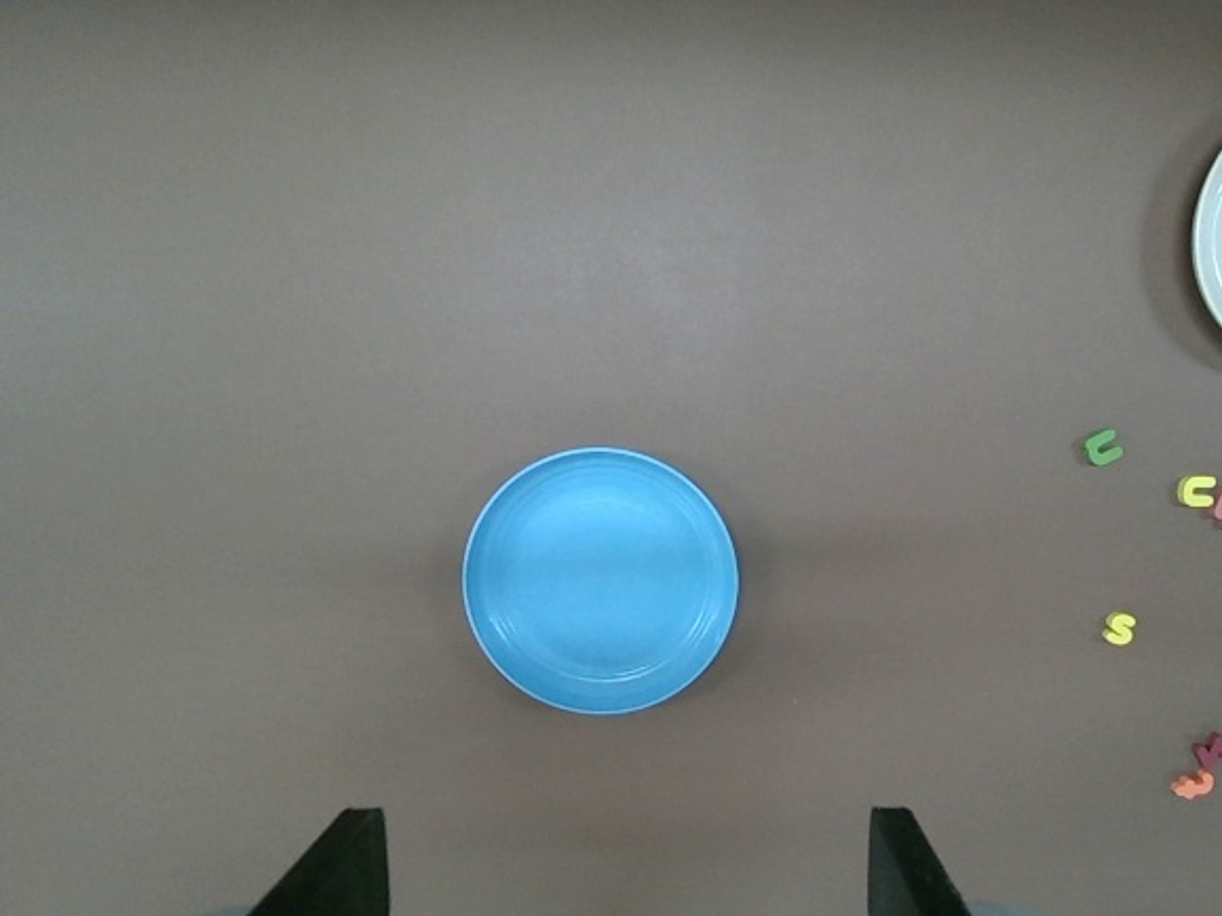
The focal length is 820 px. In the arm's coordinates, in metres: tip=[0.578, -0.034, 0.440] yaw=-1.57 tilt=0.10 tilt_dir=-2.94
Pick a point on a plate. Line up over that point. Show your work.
Plate: at (602, 581)
Spot straight below the gripper: (654, 487)
Error right in the image ≈ -0.041 m
Error up in the image ≈ -0.070 m
Image right, in the arm's axes = (cos(yaw), sin(yaw)) = (cos(-1.57), sin(-1.57)) = (0.001, -1.000)
Image up, in the arm's axes = (-sin(yaw), cos(yaw)) = (1.000, 0.001)
Move = error right · image right + error up · image up = -0.041 · (0.001, -1.000) + (-0.070) · (1.000, 0.001) = (-0.070, 0.041) m
Goal = tip + move = (0.578, -0.034) + (-0.070, 0.041) = (0.508, 0.007) m
Distance to move = √((-0.070)² + 0.041²) = 0.081 m
Already lined up (within 0.02 m)? 0.081 ≥ 0.02, so no
